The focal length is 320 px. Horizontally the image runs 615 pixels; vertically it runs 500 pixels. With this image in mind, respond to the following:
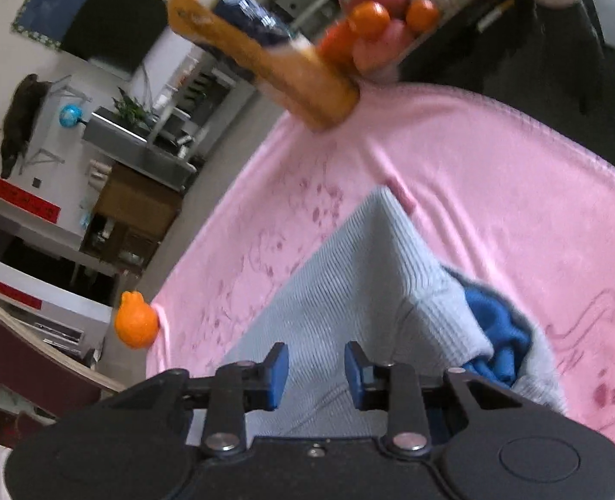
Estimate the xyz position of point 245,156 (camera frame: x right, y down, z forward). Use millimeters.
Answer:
(-339, -513, 1688)

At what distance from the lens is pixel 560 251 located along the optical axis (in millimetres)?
147

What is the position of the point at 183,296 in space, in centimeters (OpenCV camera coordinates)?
(-21.6, 7.9, 52.6)

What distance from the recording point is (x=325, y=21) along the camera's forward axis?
177.8 cm

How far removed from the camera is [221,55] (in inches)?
11.90

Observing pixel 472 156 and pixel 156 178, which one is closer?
pixel 472 156

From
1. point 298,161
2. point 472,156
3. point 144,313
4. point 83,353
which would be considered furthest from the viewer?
point 83,353

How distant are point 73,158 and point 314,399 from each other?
2658 mm

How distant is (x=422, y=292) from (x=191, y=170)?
7.590ft

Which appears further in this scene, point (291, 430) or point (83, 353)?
point (83, 353)

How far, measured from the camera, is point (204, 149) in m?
2.236

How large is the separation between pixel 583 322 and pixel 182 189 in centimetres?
247.3

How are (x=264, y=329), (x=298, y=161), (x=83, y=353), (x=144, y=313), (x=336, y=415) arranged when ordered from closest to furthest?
(x=336, y=415)
(x=264, y=329)
(x=298, y=161)
(x=144, y=313)
(x=83, y=353)

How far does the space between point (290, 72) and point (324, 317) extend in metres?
0.266

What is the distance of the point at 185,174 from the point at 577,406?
95.31 inches

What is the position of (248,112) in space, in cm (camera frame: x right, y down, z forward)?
(-39.6, -93.0, 199.2)

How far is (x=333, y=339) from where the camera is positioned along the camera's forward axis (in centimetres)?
20.9

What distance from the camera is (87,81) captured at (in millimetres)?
1636

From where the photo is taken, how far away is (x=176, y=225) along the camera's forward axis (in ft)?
7.119

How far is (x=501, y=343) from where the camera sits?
0.424 ft

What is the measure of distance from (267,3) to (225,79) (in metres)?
0.611

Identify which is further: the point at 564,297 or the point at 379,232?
the point at 379,232

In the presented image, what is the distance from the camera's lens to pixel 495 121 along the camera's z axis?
212mm
